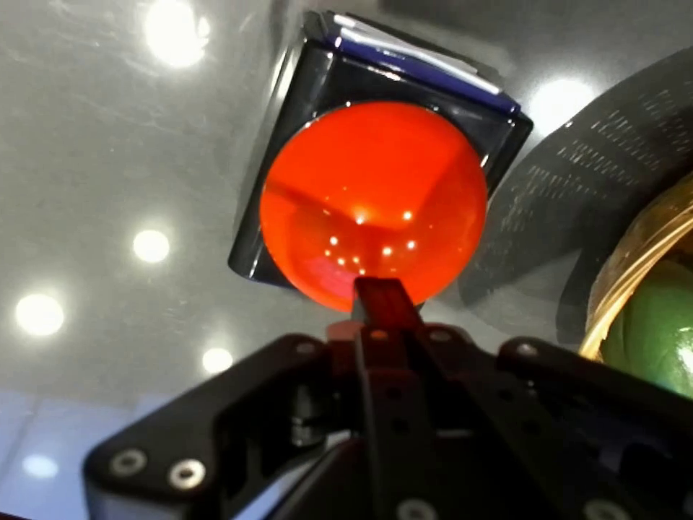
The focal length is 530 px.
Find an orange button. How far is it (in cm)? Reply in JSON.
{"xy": [374, 199], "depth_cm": 18.4}
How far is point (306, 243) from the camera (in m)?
0.193
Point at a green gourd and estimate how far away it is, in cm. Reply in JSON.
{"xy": [676, 341], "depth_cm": 25.3}
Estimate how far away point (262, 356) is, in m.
0.117
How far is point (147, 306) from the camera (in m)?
0.345
